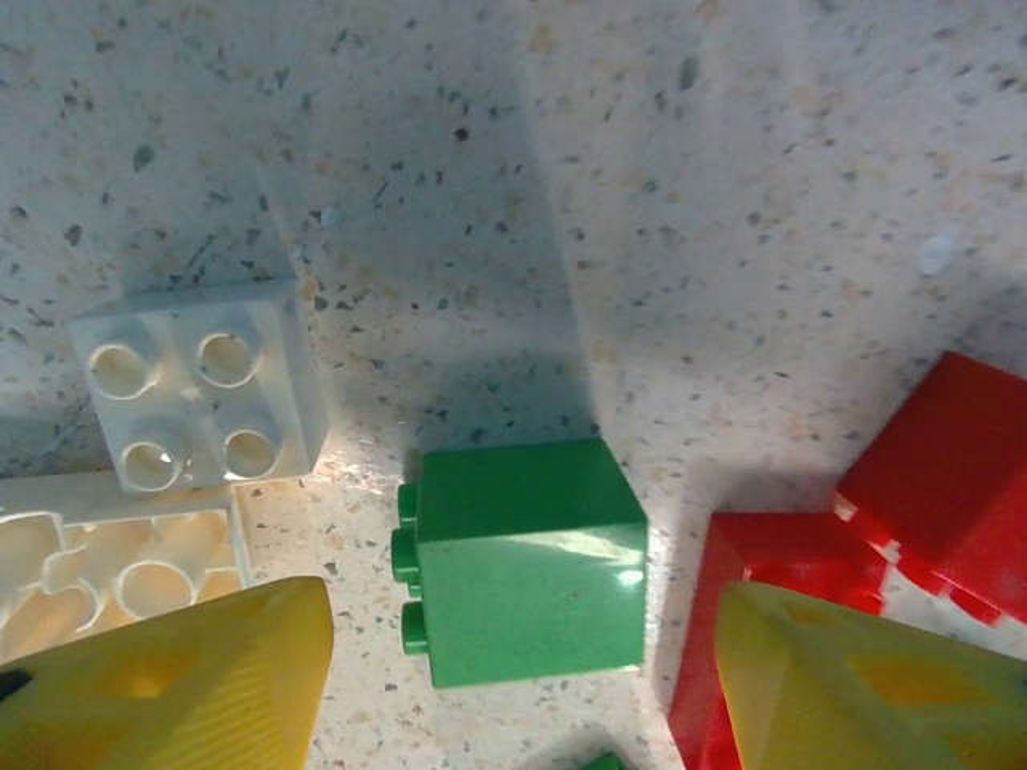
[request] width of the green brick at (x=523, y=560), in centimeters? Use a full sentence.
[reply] The physical width of the green brick at (x=523, y=560) comes out to 4.2 centimeters.
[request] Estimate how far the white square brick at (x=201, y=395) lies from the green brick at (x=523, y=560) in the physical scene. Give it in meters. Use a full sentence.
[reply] The estimated distance from the white square brick at (x=201, y=395) to the green brick at (x=523, y=560) is 0.058 meters.
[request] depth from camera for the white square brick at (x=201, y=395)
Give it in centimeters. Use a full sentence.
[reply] The range from the camera to the white square brick at (x=201, y=395) is 9.9 centimeters.
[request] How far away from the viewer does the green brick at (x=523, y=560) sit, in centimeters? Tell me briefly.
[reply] The depth of the green brick at (x=523, y=560) is 10.2 centimeters.
